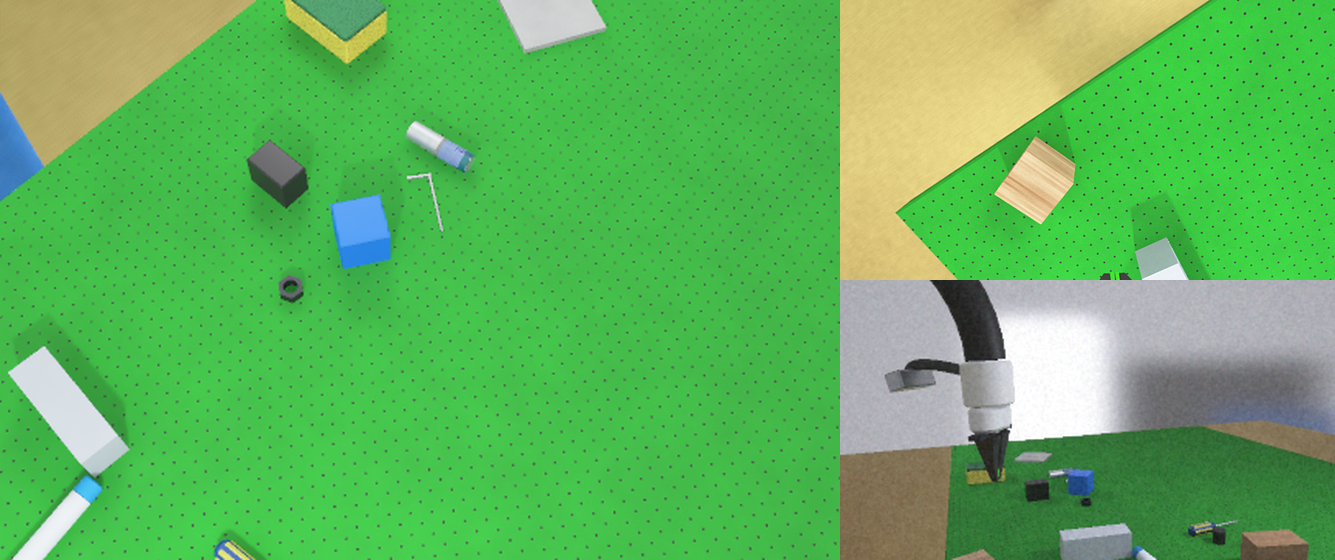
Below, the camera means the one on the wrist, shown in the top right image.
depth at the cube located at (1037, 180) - 0.219 m.
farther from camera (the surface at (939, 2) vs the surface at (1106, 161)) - The surface at (939, 2).
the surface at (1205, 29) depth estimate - 0.231 m.
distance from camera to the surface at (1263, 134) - 0.254 m.
